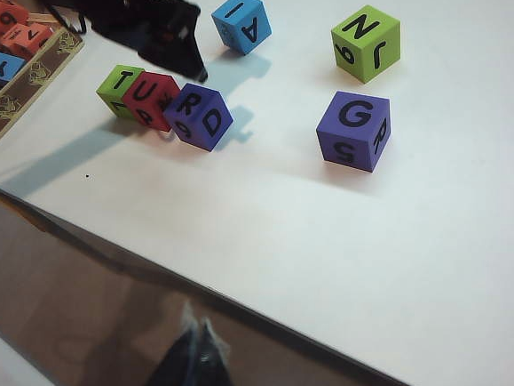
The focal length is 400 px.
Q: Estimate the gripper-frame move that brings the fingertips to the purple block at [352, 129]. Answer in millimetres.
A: 110 to the right, 75 down, 271 forward
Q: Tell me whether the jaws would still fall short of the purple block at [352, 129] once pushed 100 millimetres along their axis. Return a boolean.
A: True
